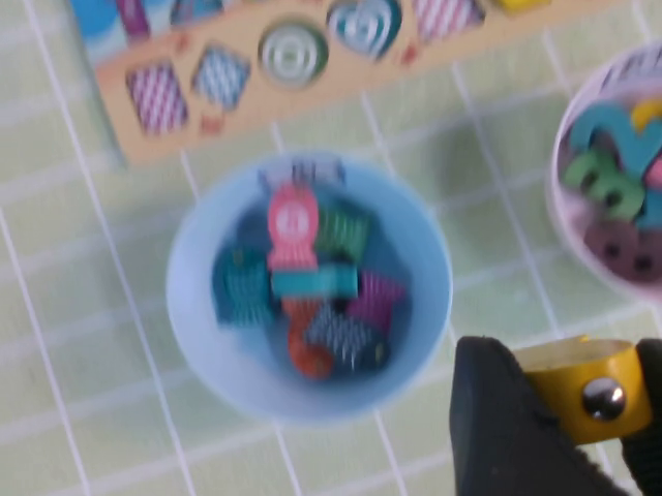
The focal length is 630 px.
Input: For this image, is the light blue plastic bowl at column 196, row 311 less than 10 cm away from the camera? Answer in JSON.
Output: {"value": false}
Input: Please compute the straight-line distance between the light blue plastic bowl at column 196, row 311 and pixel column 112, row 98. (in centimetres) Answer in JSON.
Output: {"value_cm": 11.9}
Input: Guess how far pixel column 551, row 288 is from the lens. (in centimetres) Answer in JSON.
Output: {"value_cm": 30.3}
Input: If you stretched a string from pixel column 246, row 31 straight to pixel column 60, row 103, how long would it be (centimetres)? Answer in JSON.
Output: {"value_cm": 10.1}
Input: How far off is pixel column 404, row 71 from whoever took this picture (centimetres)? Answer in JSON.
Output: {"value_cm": 31.3}
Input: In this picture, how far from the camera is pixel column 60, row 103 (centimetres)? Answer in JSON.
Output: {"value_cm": 32.0}
